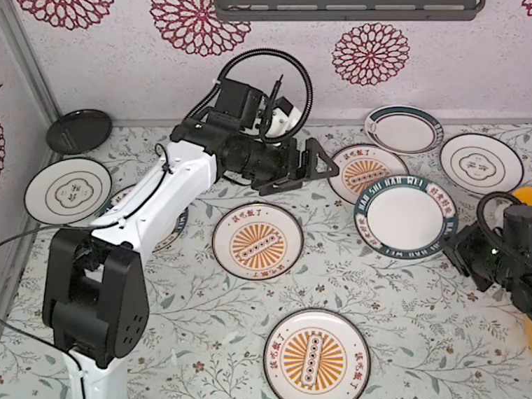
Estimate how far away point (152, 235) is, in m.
0.562
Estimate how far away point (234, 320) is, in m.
0.927
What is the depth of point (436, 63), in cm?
117.9
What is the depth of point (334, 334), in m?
0.904
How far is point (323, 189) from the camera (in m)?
1.123
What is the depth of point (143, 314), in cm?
55.9
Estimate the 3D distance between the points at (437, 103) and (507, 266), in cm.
62.7
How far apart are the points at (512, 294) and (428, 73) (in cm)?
65.4
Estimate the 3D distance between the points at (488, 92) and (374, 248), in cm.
57.7
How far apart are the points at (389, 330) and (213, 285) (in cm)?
33.0
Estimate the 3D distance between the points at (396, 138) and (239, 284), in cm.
50.3
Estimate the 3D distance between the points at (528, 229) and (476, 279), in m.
0.152
